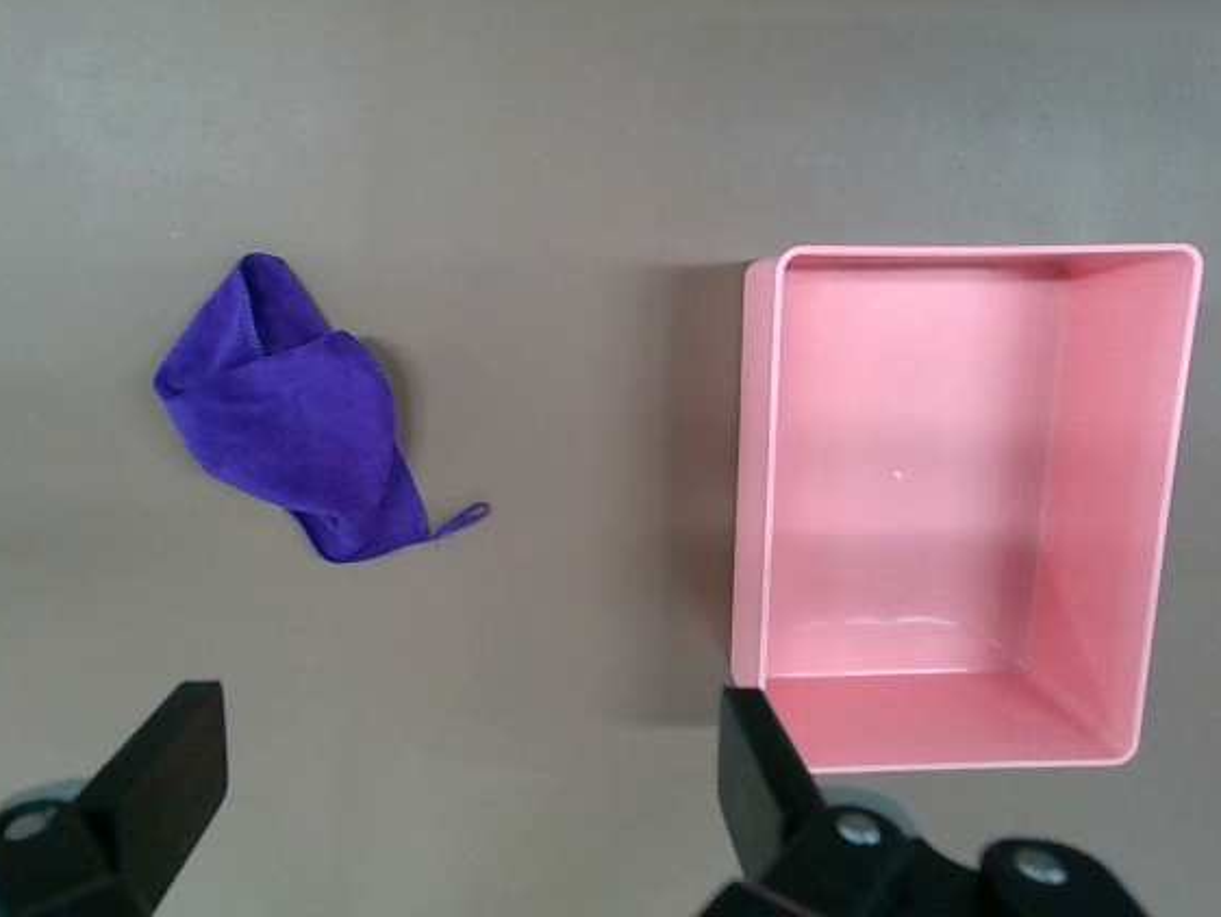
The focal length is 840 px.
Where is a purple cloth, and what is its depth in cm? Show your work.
Position in the image: (279, 400)
Opposite edges: (196, 315), (411, 542)
Apparent span = √((411 − 196)² + (542 − 315)²) = 313 px
Real span ≈ 20.7 cm
Distance = focal length × real span / apparent span = 840 × 20.7 / 313 = 55.6 cm
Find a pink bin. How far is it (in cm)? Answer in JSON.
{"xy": [959, 411], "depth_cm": 57.8}
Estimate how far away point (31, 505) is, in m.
0.58
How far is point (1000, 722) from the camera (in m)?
0.56
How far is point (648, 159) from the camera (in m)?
0.55
